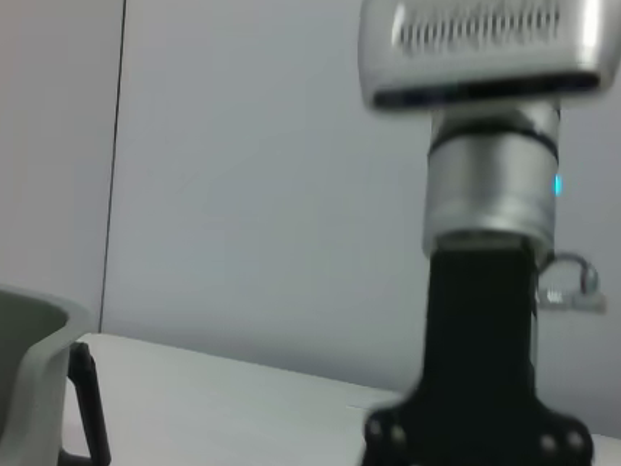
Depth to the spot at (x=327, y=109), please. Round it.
91 centimetres.
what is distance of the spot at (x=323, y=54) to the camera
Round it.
90 centimetres.
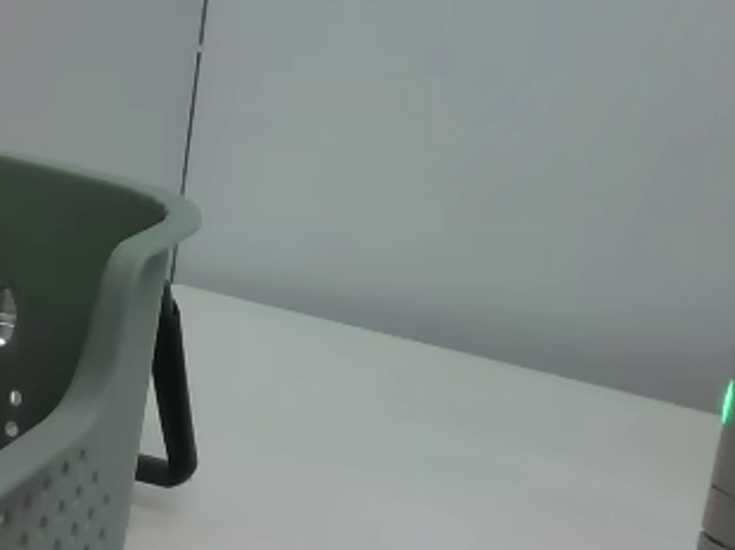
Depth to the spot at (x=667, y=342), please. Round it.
96 centimetres.
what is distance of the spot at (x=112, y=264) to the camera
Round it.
34 centimetres.
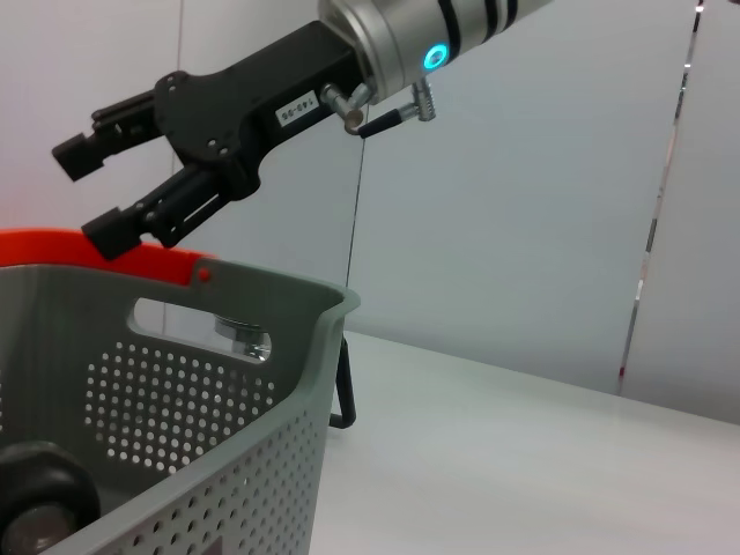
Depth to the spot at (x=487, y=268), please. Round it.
95 centimetres.
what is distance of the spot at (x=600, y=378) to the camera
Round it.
93 centimetres.
